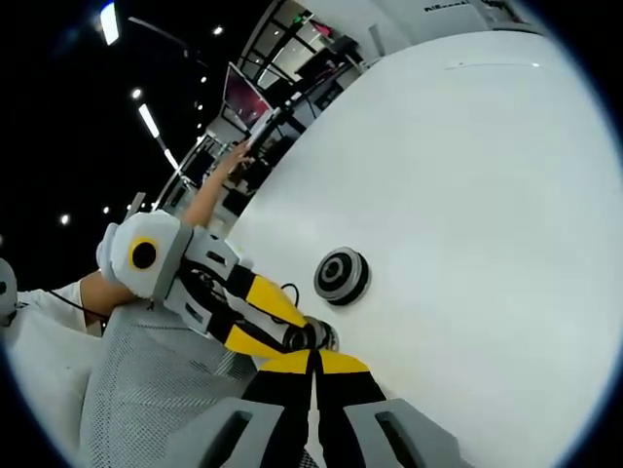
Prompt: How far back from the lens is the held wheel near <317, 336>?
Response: 13.1 cm.

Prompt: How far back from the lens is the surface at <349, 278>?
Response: 13.7 cm.

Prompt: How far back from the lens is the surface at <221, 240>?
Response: 16.3 cm.

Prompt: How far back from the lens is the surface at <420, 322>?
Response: 10.4 cm.

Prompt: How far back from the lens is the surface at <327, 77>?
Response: 162.4 cm.

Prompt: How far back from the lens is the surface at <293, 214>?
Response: 29.6 cm.

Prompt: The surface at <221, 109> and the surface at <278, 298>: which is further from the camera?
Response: The surface at <221, 109>.

